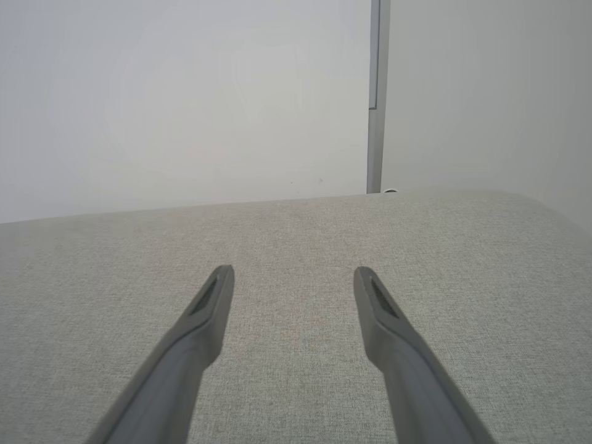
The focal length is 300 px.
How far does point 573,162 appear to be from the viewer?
0.668 metres

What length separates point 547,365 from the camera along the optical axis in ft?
0.680

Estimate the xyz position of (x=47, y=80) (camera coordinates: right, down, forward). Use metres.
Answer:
(-0.477, -0.272, 0.561)

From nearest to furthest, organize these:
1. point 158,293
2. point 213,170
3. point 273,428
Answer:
point 273,428 → point 158,293 → point 213,170

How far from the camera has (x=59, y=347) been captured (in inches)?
9.62

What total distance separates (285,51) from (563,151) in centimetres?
62.6

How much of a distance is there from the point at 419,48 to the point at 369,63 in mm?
95

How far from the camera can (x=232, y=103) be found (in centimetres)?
59.4

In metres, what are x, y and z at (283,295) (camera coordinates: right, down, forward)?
(-0.011, 0.066, 0.274)

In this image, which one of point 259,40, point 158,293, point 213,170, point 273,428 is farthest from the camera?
point 213,170

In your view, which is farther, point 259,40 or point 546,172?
point 546,172

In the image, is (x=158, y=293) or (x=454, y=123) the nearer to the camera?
(x=158, y=293)

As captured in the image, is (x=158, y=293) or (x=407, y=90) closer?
(x=158, y=293)

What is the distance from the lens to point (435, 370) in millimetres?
68

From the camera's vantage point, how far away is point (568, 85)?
1.943ft

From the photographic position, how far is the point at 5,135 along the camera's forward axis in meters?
0.604

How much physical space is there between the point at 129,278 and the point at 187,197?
39.3cm

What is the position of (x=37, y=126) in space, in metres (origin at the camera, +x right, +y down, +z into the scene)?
(-0.530, -0.195, 0.600)

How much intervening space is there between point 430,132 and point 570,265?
0.409m

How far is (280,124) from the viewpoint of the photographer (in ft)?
2.017

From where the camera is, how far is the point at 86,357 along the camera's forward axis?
23.5 centimetres

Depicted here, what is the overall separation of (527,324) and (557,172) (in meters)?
0.628

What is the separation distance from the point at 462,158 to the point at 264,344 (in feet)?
2.027
